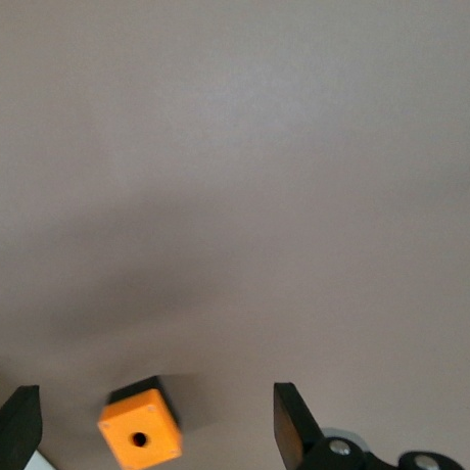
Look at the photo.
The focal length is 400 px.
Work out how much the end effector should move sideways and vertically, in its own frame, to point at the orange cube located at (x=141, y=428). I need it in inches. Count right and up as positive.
-1.4, -7.4

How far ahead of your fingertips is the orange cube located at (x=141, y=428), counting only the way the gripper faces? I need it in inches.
11.1

